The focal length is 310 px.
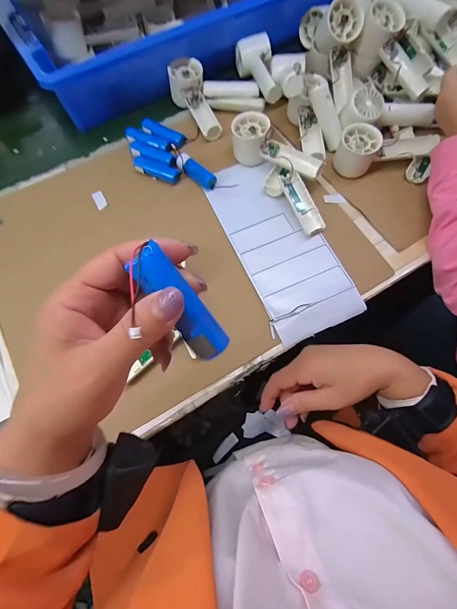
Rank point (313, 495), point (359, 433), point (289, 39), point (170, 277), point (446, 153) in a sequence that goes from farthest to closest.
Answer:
1. point (289, 39)
2. point (446, 153)
3. point (359, 433)
4. point (313, 495)
5. point (170, 277)

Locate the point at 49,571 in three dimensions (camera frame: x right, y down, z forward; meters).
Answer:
(-0.111, 0.165, 0.192)

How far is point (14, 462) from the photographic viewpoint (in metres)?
0.166

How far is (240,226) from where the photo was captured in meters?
0.463

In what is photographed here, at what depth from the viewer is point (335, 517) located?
0.216m

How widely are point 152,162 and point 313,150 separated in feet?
0.813

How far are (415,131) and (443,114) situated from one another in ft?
0.336

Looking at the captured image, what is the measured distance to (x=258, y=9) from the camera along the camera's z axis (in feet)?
1.809

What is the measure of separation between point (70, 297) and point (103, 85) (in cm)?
49.8

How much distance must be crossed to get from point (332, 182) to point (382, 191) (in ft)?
0.251

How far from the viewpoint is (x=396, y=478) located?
221mm

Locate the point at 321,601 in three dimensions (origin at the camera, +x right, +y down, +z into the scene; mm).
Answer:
(56, 178, 186)

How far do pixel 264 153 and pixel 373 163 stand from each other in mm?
174

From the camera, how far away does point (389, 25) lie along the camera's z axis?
0.468 meters

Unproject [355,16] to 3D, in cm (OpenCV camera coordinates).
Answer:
(19.0, -43.0, 46.3)

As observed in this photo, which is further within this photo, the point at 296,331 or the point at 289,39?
the point at 289,39

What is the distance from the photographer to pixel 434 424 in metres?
0.305

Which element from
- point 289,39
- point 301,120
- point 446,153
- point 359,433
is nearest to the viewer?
point 359,433

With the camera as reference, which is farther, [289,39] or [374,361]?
[289,39]

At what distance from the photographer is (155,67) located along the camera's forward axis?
1.728 feet

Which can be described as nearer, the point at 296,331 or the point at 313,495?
the point at 313,495

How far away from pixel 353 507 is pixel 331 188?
43.1cm

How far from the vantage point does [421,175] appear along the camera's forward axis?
47.4 centimetres
